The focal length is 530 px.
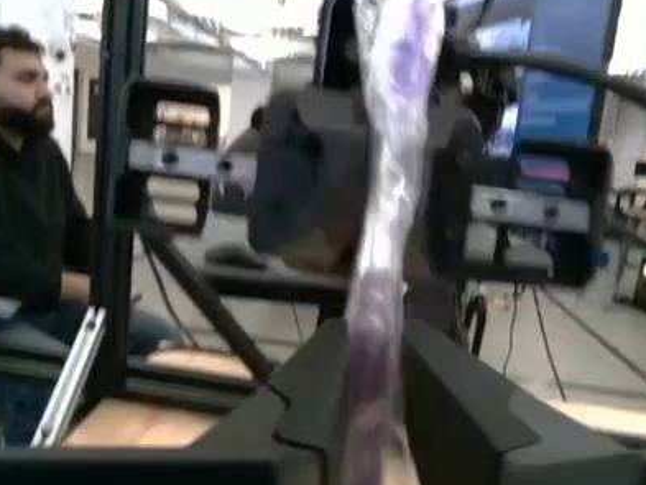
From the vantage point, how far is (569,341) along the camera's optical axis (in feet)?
12.009

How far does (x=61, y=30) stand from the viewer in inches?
136.33

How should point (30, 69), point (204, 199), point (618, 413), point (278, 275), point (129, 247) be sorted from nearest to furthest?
point (204, 199) < point (129, 247) < point (618, 413) < point (278, 275) < point (30, 69)

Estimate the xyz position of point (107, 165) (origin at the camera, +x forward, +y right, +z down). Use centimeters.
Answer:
(54.9, -22.3, -8.0)

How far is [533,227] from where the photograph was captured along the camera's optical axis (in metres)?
0.202

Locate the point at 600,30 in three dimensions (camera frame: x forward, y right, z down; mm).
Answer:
(813, 426, -326)

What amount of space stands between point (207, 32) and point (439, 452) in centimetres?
494.5

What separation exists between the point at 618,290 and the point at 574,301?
2.507ft

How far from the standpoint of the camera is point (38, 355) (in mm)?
639

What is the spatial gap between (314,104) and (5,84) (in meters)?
1.206

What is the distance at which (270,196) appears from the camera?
0.182 meters

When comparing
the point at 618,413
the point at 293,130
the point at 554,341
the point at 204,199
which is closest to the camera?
the point at 293,130

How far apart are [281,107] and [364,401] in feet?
0.384

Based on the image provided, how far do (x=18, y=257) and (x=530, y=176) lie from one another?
1.196 m

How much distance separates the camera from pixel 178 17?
4.509 m

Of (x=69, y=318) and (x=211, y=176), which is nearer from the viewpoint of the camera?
(x=211, y=176)

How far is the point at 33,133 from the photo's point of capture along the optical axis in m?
1.247

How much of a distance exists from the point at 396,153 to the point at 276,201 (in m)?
0.076

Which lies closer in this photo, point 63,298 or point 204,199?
point 204,199

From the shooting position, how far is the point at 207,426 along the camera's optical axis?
578mm

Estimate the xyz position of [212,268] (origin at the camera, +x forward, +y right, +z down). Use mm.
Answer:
(955, -198, 47)

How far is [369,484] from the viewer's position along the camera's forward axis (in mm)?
93

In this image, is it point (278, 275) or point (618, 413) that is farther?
point (278, 275)
